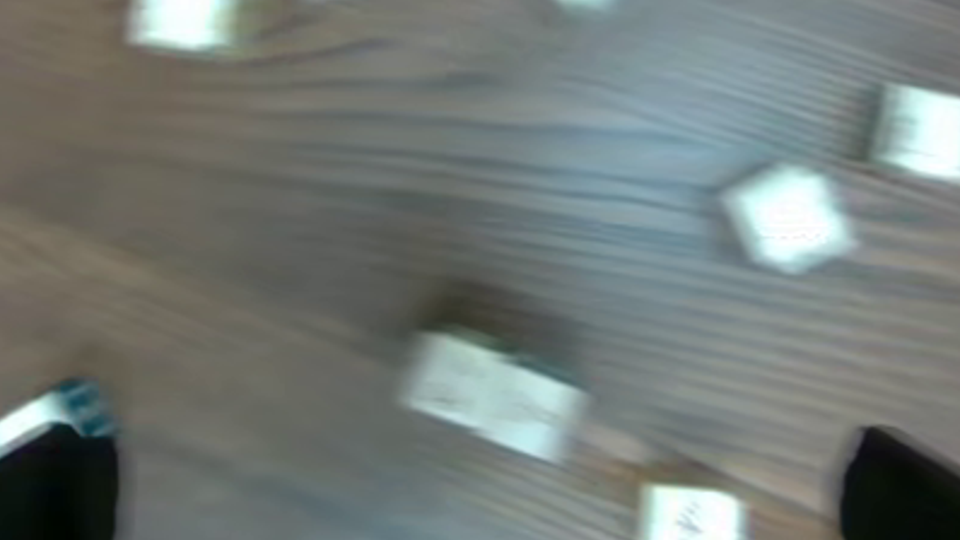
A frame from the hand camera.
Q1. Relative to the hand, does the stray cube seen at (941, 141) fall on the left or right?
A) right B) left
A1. A

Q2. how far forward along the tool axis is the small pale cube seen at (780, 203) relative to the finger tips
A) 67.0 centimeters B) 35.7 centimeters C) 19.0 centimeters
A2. C

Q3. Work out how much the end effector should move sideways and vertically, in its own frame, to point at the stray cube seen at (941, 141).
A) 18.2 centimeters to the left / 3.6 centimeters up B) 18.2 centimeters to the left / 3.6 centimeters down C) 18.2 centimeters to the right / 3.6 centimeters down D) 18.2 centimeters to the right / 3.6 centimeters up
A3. C

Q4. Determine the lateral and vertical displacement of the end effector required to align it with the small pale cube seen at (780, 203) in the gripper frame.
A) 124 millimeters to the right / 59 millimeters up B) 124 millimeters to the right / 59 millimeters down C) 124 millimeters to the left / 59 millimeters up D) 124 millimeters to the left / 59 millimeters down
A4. B

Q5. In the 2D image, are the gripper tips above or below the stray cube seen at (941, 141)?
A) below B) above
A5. A

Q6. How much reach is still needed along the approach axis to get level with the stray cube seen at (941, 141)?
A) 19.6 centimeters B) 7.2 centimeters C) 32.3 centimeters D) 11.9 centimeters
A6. A

